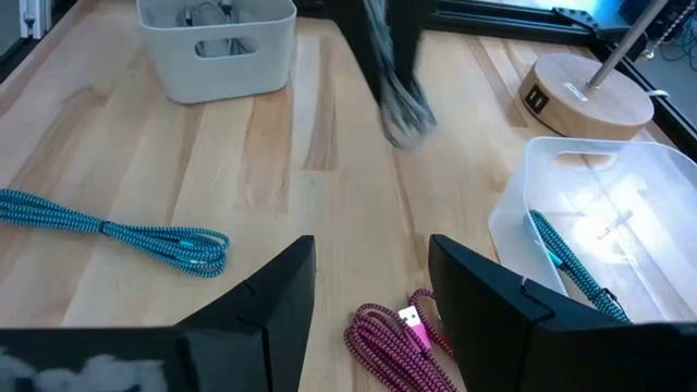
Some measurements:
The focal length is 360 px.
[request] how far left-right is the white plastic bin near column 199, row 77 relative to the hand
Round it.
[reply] 15cm to the left
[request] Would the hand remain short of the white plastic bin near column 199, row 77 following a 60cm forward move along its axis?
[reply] No
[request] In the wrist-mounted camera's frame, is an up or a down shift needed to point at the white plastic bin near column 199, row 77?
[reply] Up
